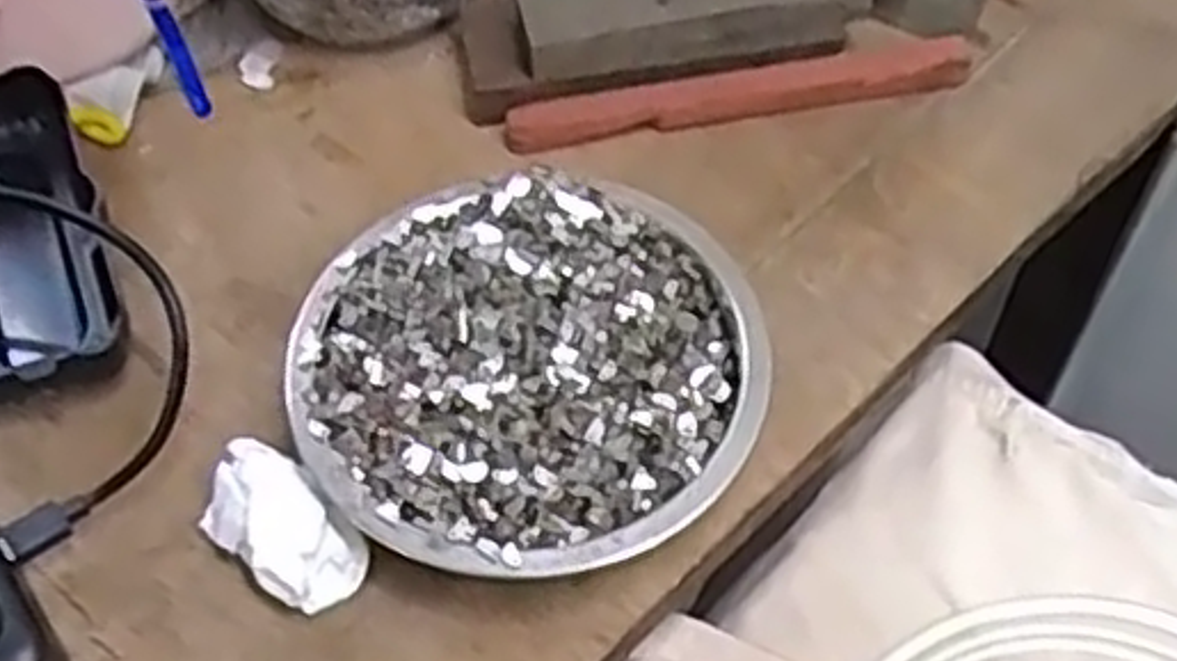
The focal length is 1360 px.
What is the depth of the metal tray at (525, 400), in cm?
36.5
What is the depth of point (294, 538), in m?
0.337
